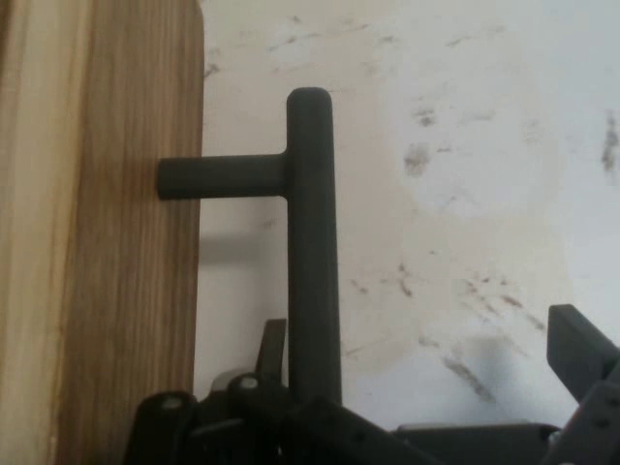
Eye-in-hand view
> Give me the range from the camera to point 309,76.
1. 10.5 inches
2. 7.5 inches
1
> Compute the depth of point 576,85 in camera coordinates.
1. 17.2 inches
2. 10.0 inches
2
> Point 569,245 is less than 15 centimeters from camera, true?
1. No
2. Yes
1
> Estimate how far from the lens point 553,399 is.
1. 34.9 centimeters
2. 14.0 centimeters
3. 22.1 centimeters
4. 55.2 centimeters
3
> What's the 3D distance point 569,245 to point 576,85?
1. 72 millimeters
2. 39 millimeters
1
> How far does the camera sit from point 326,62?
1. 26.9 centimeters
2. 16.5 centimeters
1
